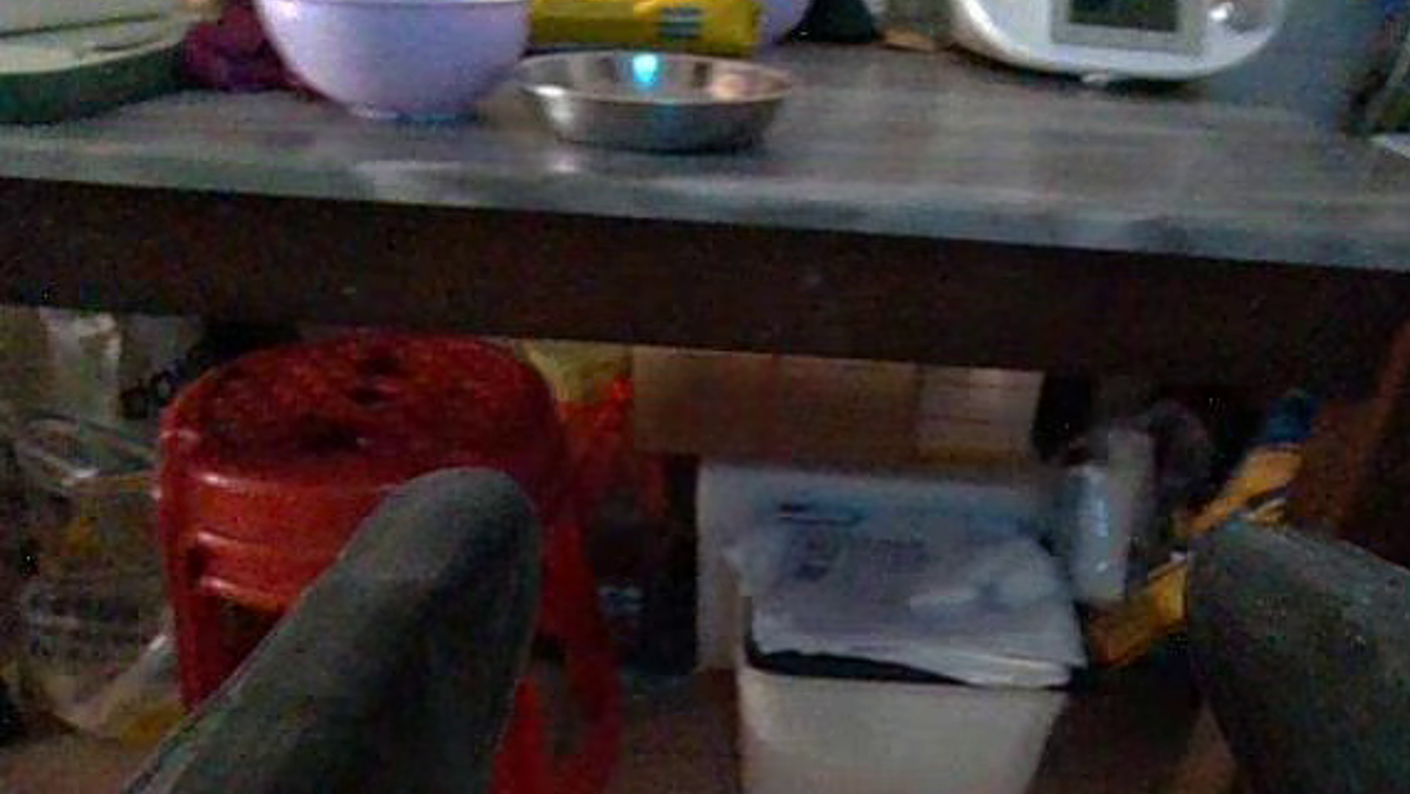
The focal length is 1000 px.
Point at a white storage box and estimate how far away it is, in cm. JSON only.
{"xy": [832, 748], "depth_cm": 96.8}
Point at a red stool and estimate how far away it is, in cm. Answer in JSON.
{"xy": [283, 446], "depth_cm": 73.5}
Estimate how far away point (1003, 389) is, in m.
1.073
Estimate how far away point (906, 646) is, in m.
0.902
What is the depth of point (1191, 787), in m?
0.769
